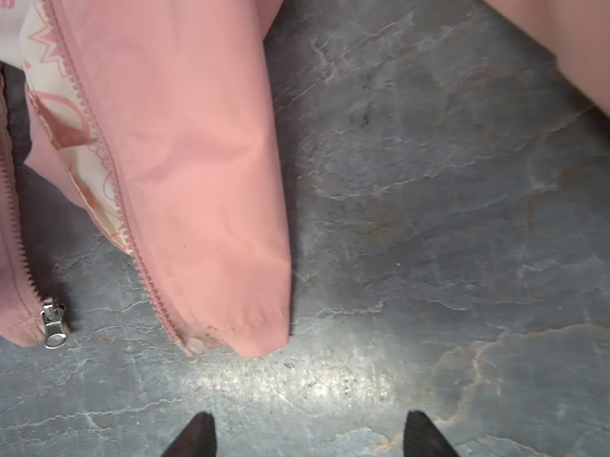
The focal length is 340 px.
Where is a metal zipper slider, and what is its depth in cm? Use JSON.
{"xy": [53, 311], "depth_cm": 20.3}
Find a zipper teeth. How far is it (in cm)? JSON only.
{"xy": [146, 280], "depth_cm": 16.8}
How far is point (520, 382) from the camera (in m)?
0.158
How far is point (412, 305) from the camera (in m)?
0.168
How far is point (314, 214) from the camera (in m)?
0.178
